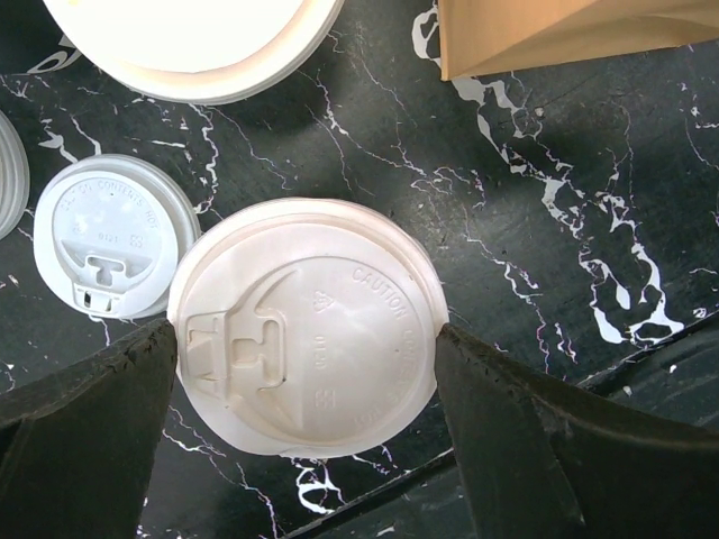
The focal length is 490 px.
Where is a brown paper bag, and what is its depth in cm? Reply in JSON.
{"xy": [500, 34], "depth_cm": 14.4}
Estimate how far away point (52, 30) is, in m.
0.20
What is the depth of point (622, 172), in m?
0.24
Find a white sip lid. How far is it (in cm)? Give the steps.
Location: (308, 314)
Opposite edges: (170, 321), (436, 334)
Span in the image = sqrt((436 - 170)^2 + (334 - 321)^2) = 266 px
True span ≈ 7.9 cm
Distance from the camera = focal length * true span / span in the image = 490 * 7.9 / 266 = 14.6 cm
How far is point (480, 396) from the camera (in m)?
0.11
